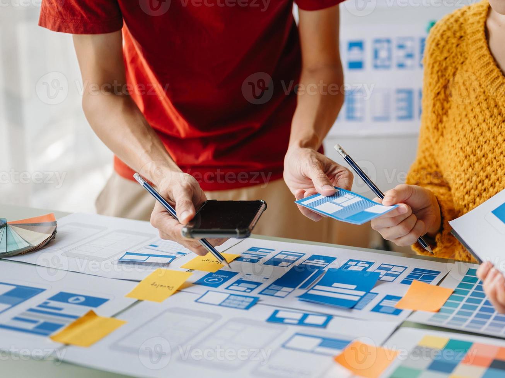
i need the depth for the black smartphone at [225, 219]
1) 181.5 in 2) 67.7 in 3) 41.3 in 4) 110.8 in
3)
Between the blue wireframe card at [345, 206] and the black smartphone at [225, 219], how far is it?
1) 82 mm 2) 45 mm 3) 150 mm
3)
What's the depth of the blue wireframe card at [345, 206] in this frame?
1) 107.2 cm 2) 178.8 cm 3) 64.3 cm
1)
